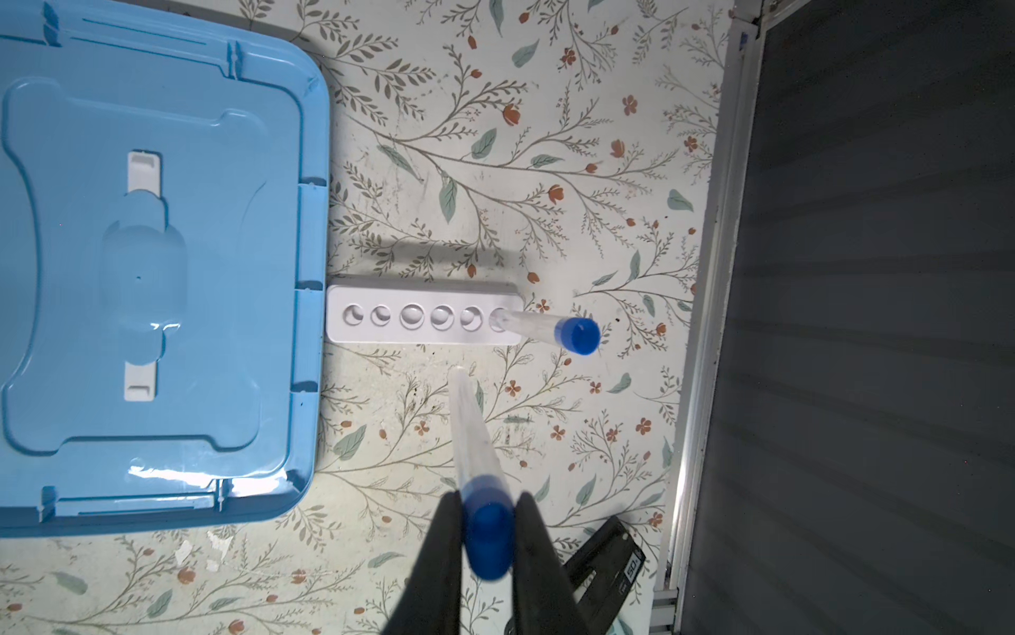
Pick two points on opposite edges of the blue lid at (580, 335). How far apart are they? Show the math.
True size: about 2.0 cm
Edges: (555, 331), (599, 339)
Size in pixels = sqrt((599 - 555)^2 + (339 - 331)^2) = 45 px
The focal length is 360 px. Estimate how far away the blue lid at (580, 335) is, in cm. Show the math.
Distance from the camera = focal length * true size / size in pixels = 360 * 2.0 / 45 = 16.0 cm
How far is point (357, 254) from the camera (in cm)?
29.0
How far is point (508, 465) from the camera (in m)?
0.331
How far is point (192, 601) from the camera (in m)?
0.281
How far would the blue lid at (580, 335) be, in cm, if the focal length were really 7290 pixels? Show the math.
Distance from the camera = focal length * true size / size in pixels = 7290 * 2.0 / 45 = 324.0 cm
